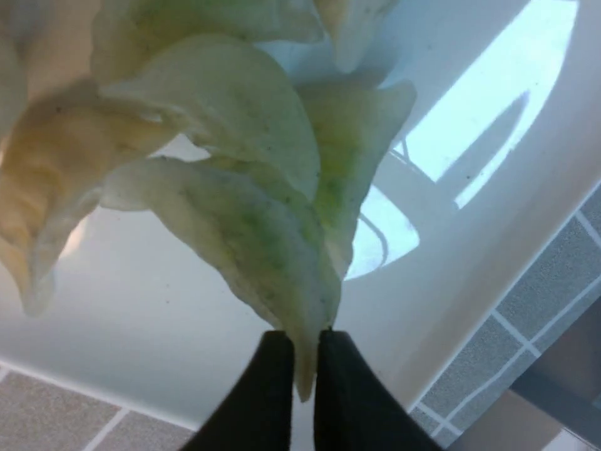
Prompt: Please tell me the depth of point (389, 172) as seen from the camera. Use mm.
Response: 176 mm or so.

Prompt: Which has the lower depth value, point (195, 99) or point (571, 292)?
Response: It's point (195, 99).

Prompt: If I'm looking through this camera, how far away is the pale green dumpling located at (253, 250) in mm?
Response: 124 mm from the camera.

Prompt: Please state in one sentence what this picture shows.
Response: The picture shows a dark gripper at the tip of a pale green, dumpling-like item, with similar items lying on a glossy white plate or tray.

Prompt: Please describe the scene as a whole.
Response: Several pale green and yellowish-orange items resembling dumplings lie on a smooth white plate or tray, which reflects bright light on its right side. Dark gripper fingers reach in from the bottom edge and meet the narrow tip of one greenish item. Beneath the plate or tray is a grey surface with a pattern of light lines resembling tiles.

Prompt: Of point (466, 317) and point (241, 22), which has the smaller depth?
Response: That's point (241, 22).

